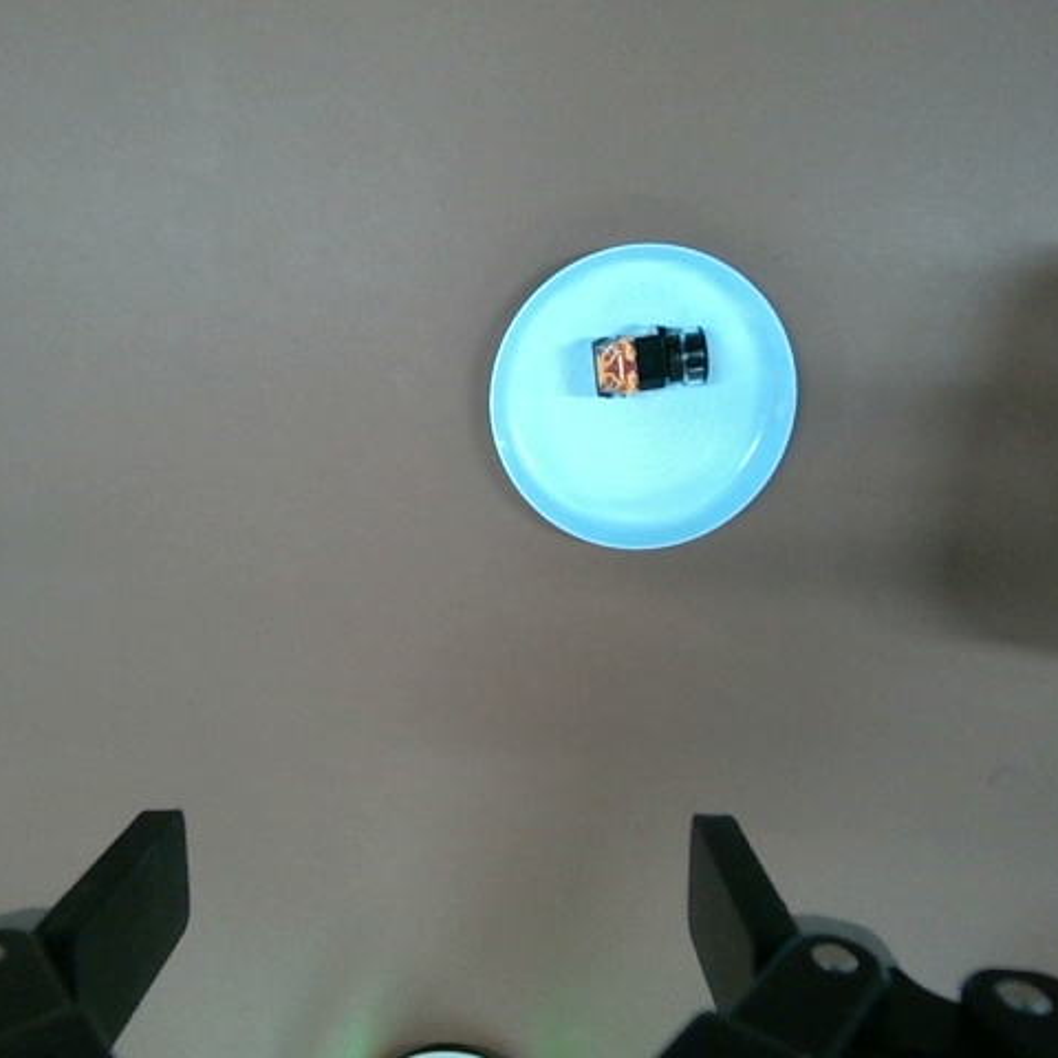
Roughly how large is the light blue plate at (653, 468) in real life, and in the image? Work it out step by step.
Actual size ≈ 18.7 cm
Opposite edges: (490, 396), (796, 396)
Size in the image = 796 − 490 = 306 px
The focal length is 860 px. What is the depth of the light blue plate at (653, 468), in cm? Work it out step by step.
Distance = focal length × actual size / size in the image = 860 × 18.7 / 306 = 52.6 cm
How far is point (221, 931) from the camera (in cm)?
66.0
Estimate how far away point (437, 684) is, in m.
0.598
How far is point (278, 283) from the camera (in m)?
0.529
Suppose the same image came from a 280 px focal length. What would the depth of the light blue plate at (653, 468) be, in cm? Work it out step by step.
Distance = focal length × actual size / size in the image = 280 × 18.7 / 306 = 17.1 cm
